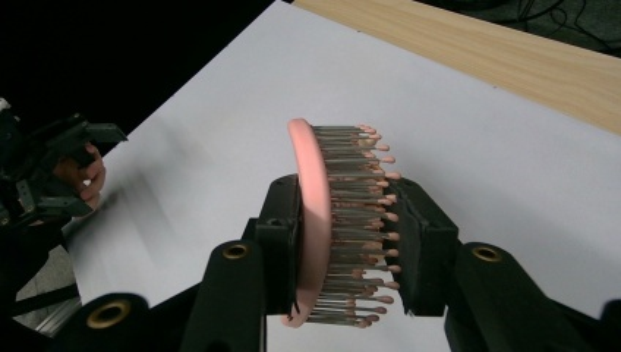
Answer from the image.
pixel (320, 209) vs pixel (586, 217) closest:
pixel (320, 209)
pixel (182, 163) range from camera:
44 centimeters
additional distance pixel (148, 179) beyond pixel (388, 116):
10 centimeters
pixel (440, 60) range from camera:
39 centimeters
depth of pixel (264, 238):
7 centimeters
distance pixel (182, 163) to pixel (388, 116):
28 centimeters
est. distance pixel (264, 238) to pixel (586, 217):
28 centimeters
